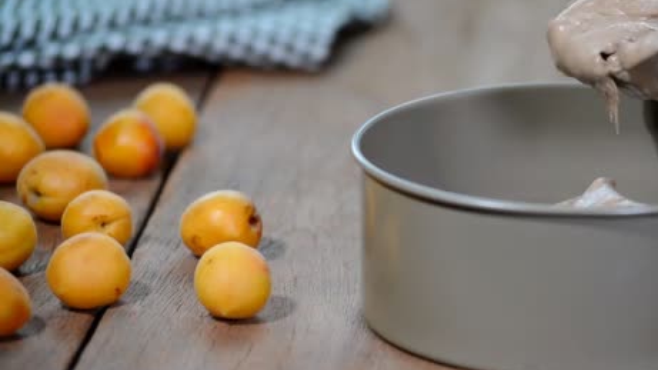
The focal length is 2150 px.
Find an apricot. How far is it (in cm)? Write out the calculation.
Position in the image: (57, 182)
Edges: (19, 196), (99, 166)
Span in the image = √((99 - 19)² + (196 - 166)²) = 85 px
True span ≈ 4.6 cm
Depth = focal length × true span / span in the image = 2150 × 4.6 / 85 = 116.4 cm
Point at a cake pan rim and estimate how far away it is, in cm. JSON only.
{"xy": [555, 210], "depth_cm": 92.4}
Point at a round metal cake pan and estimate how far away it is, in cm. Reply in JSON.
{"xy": [575, 263], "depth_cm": 93.3}
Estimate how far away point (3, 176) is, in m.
1.227
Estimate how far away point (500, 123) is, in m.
1.128
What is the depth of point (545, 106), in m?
1.130
